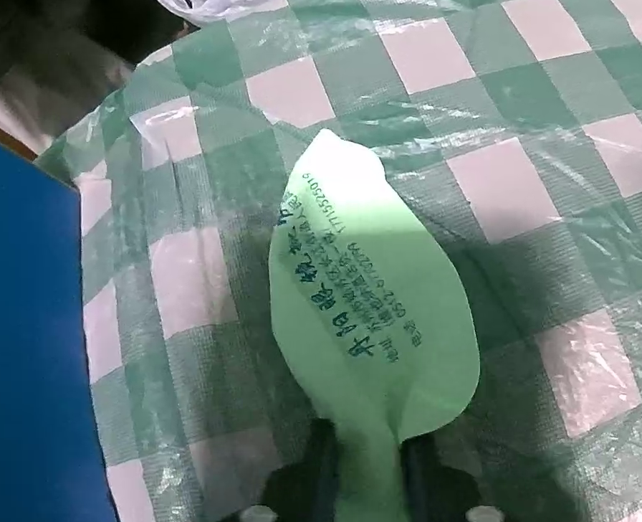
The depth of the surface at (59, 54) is 53 centimeters.
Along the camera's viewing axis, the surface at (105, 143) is 19 centimeters out.
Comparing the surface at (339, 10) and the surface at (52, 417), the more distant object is the surface at (339, 10).
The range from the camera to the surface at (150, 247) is 15 centimeters.
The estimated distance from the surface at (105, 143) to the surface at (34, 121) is 48 centimeters.
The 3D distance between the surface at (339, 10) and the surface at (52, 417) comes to 20 centimeters.
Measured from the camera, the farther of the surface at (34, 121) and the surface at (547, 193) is the surface at (34, 121).
